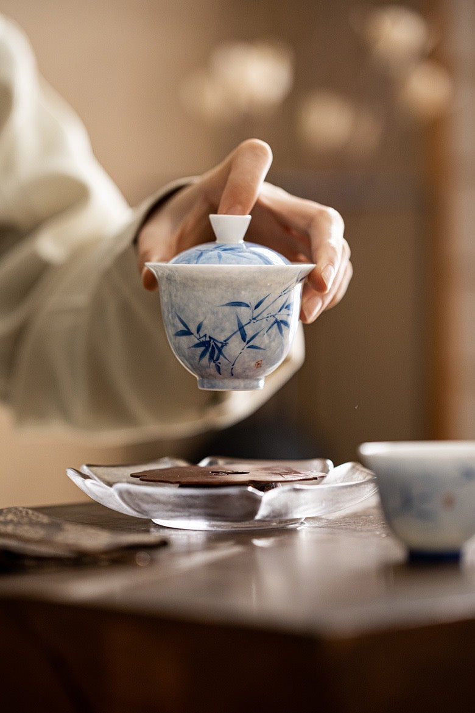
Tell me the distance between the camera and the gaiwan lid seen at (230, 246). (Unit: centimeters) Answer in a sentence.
The gaiwan lid seen at (230, 246) sits 87.4 cm from the camera.
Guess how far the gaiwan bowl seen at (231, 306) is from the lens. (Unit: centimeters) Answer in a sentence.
The z-distance from the camera to the gaiwan bowl seen at (231, 306) is 86.2 cm.
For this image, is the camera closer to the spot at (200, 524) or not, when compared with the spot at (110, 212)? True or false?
true
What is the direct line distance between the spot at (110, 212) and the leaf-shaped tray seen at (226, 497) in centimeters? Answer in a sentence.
The Euclidean distance from the spot at (110, 212) to the leaf-shaped tray seen at (226, 497) measures 53.0 cm.
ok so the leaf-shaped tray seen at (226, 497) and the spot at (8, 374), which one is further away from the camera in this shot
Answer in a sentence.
Of the leaf-shaped tray seen at (226, 497) and the spot at (8, 374), the one farther from the camera is the spot at (8, 374).
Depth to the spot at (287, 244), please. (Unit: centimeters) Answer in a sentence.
Looking through the camera, the spot at (287, 244) is about 101.0 cm away.
